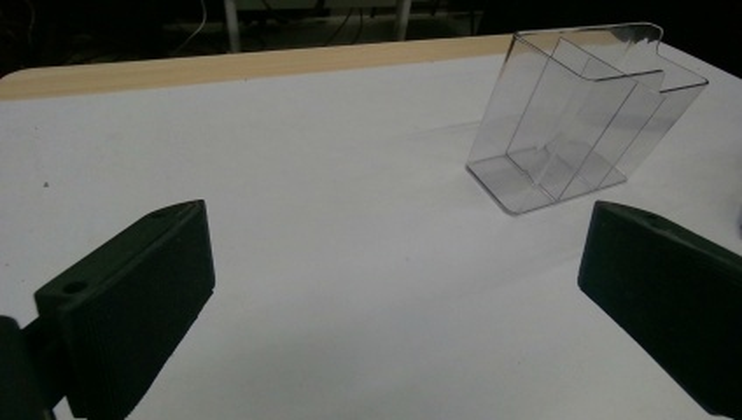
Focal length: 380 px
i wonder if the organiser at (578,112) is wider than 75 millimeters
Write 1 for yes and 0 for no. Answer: 1
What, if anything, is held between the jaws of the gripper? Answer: Nothing; the gripper is empty.
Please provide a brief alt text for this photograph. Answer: Open dark gripper before a transparent divided container
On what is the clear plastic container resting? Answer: The clear plastic container is resting on a white tabletop.
